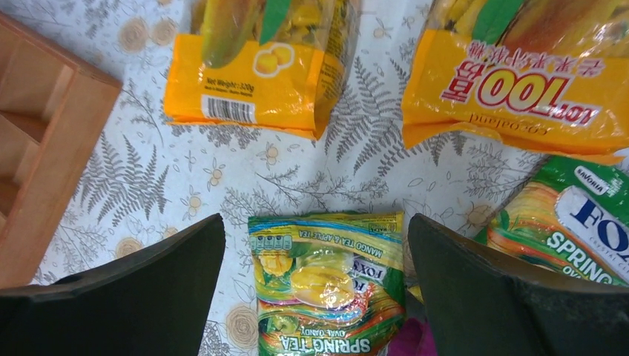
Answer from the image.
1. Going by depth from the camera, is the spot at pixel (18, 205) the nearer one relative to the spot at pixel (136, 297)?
no
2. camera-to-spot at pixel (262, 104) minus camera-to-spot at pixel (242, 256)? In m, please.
-0.063
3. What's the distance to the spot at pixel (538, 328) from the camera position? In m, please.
0.061
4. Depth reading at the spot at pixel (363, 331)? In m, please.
0.242
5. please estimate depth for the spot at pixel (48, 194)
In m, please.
0.334
